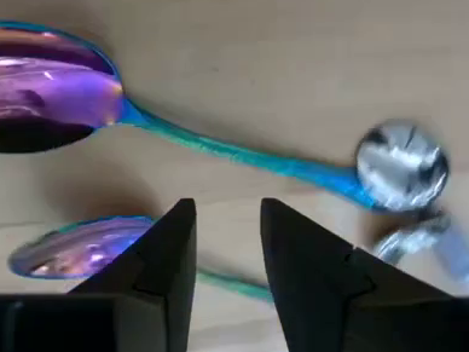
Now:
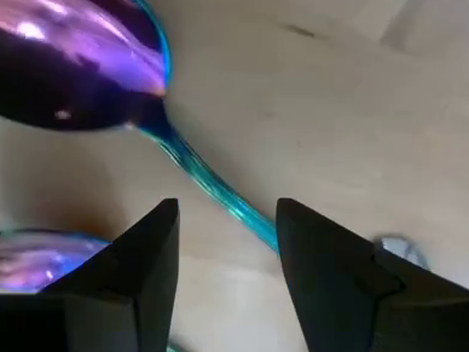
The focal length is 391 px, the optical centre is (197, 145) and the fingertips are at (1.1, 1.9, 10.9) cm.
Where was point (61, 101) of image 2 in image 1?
[53, 126]
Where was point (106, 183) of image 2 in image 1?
[119, 170]
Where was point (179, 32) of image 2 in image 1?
[110, 38]
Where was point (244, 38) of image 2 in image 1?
[160, 19]
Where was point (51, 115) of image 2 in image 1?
[52, 139]
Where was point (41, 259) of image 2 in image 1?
[91, 246]
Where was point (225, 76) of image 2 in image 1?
[162, 55]
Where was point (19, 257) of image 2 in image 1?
[74, 249]
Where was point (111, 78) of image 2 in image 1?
[79, 95]
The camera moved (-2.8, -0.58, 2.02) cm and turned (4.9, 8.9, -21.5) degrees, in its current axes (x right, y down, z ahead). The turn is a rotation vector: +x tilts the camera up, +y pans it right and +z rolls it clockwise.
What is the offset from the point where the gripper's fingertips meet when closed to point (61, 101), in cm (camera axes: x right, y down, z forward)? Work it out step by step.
Match in image 1: (53, 126)
Lens distortion: small
Without the rotation = (53, 126) rotated by (-4.9, -8.9, 21.5) degrees = (-6, 92)
Disparity in x = -6 - 61 = -67 px
Pixels from centre = -6 - 197 = -203 px
Depth = (focal length * move right - pixels from centre * move ahead) / disparity = (391 * (-2.8) - (-203) * 2.02) / (-67) = (-1094.8 - (-410.06)) / (-67) = -684.74 / (-67) = 10.2 cm
Right of the camera = (x - centre x) * depth / focal length = (61 - 197) * 10.2 / 391 = -3.5 cm
Down from the camera = (y - centre y) * depth / focal length = (101 - 145) * 10.2 / 391 = -1.1 cm
From the fingertips = (right, down, depth) - fingertips = (-3.5, -1.1, 10.2) - (1.1, 1.9, 10.9) = (-4.6, -3.0, -0.7) cm
Between the fingers? no
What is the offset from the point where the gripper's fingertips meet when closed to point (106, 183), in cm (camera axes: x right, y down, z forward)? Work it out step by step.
Match in image 1: (119, 170)
Lens distortion: small
Without the rotation = (119, 170) rotated by (-4.9, -8.9, 21.5) degrees = (44, 161)
Disparity in x = 44 - 106 = -62 px
Pixels from centre = 44 - 197 = -153 px
Depth = (focal length * move right - pixels from centre * move ahead) / disparity = (391 * (-2.8) - (-153) * 2.02) / (-62) = (-1094.8 - (-309.06)) / (-62) = -785.74 / (-62) = 12.7 cm
Right of the camera = (x - centre x) * depth / focal length = (106 - 197) * 12.7 / 391 = -3.0 cm
Down from the camera = (y - centre y) * depth / focal length = (183 - 145) * 12.7 / 391 = 1.2 cm
From the fingertips = (right, down, depth) - fingertips = (-3.0, 1.2, 12.7) - (1.1, 1.9, 10.9) = (-4.1, -0.7, 1.8) cm
Between the fingers? no
